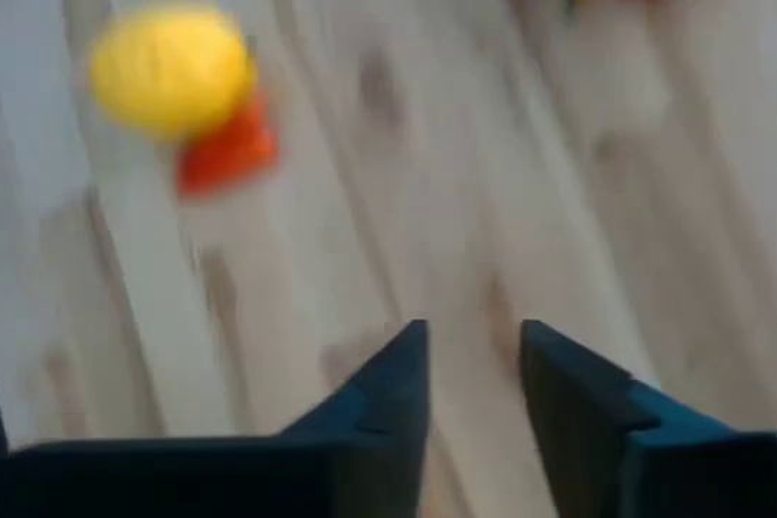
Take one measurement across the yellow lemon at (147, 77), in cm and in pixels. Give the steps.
Physical size ≈ 6.3 cm
Opposite edges: (94, 91), (247, 53)
Apparent size = √((247 - 94)² + (91 - 53)²) = 158 px
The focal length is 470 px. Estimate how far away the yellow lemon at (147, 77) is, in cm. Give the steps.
Depth = focal length × physical size / apparent size = 470 × 6.3 / 158 = 18.7 cm
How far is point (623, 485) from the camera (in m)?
0.060
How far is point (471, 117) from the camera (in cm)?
19.9
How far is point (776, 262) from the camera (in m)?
0.174
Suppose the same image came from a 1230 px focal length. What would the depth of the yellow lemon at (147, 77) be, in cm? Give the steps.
Depth = focal length × physical size / apparent size = 1230 × 6.3 / 158 = 49.0 cm
